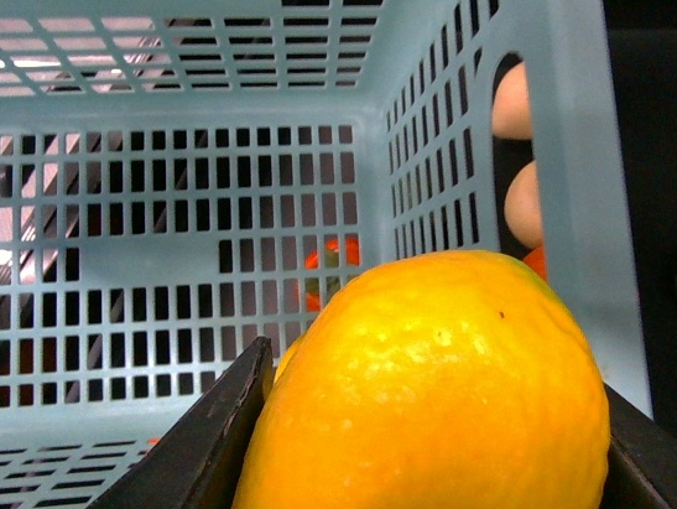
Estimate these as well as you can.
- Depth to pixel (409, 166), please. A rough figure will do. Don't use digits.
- eleven inches
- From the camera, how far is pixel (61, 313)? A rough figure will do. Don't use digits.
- twelve inches
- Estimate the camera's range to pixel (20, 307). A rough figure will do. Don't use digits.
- twelve inches
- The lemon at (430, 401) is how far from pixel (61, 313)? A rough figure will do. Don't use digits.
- twelve inches
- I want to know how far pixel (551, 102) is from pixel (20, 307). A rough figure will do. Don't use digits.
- thirteen inches
